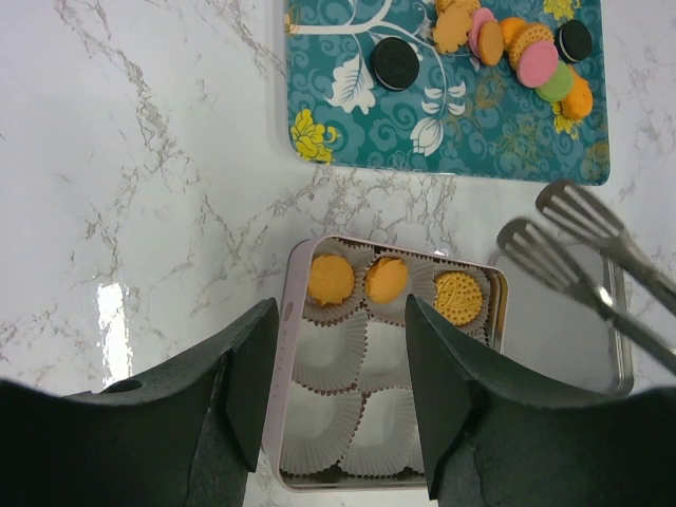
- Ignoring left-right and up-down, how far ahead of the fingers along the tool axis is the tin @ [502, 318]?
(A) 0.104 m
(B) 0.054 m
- A
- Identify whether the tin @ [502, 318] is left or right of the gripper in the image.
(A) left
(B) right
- B
